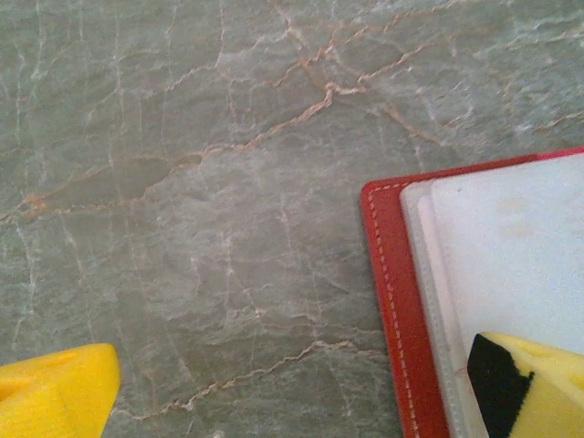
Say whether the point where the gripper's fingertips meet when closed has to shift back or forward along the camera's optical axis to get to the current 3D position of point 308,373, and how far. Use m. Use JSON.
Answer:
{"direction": "forward", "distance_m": 0.025}

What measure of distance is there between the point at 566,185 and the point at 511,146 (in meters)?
0.02

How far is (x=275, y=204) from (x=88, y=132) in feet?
0.27

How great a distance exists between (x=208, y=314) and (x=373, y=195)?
71 millimetres

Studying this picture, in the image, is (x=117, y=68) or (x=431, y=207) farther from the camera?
(x=117, y=68)

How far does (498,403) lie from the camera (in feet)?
0.27

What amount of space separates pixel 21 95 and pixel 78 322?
99 mm

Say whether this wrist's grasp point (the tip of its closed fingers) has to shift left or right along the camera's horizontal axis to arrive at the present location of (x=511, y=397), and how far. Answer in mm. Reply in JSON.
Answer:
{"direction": "right", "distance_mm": 47}

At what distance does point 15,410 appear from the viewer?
0.204 ft

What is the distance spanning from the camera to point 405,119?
127mm

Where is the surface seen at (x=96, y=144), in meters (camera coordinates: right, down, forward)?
(-0.076, -0.030, 0.142)

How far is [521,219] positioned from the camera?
4.30 inches

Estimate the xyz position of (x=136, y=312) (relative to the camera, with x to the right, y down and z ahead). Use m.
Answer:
(-0.055, 0.034, 0.129)

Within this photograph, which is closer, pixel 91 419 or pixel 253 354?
pixel 91 419

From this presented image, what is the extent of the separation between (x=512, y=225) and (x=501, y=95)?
48mm

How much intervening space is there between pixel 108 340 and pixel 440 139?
13.9cm

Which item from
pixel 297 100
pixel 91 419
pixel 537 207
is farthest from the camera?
pixel 297 100

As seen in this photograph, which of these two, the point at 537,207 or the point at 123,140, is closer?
the point at 537,207

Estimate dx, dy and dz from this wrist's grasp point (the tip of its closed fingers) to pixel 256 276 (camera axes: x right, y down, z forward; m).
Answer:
(-0.012, -0.015, 0.032)

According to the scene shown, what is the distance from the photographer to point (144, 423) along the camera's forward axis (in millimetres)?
123

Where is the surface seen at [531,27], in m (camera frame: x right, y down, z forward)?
(0.087, -0.068, 0.126)

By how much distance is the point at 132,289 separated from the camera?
0.13 meters

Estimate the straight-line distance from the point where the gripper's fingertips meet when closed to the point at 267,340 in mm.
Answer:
30

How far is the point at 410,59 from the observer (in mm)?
130

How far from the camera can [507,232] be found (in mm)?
109

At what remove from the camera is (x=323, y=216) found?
12.6 cm

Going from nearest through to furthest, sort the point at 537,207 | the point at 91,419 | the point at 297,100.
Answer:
the point at 91,419 < the point at 537,207 < the point at 297,100
